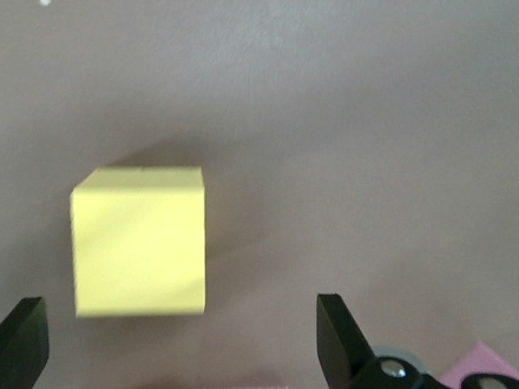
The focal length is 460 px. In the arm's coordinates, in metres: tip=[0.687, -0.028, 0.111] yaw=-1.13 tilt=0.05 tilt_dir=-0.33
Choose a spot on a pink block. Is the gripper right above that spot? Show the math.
Pink block: pixel (481, 360)
Spot straight below the gripper: (185, 248)
Offset right in the picture ≈ 0.184 m
Offset up in the picture ≈ -0.095 m
Picture right, in the arm's axes = (cos(yaw), sin(yaw)) = (cos(-1.13), sin(-1.13)) = (0.427, -0.904)
Picture up, in the arm's axes = (-sin(yaw), cos(yaw)) = (0.904, 0.427)
Move = offset right × picture right + offset up × picture up = 0.184 × (0.427, -0.904) + (-0.095) × (0.904, 0.427) = (-0.007, -0.207) m
Target = tip + move = (0.687, -0.028) + (-0.007, -0.207) = (0.680, -0.235) m
Distance to move = √((-0.007)² + (-0.207)²) = 0.207 m
Lined up (within 0.02 m)? 0.207 ≥ 0.02, so no
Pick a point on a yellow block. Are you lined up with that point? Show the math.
Yellow block: pixel (137, 217)
Spot straight below the gripper: (185, 248)
Offset right in the picture ≈ -0.024 m
Offset up in the picture ≈ 0.016 m
Picture right, in the arm's axes = (cos(yaw), sin(yaw)) = (cos(-1.13), sin(-1.13)) = (0.427, -0.904)
Picture up, in the arm's axes = (-sin(yaw), cos(yaw)) = (0.904, 0.427)
Move = offset right × picture right + offset up × picture up = -0.024 × (0.427, -0.904) + 0.016 × (0.904, 0.427) = (0.004, 0.029) m
Target = tip + move = (0.687, -0.028) + (0.004, 0.029) = (0.691, 0.001) m
Distance to move = √(0.004² + 0.029²) = 0.029 m
Lined up (within 0.02 m)? 0.029 ≥ 0.02, so no
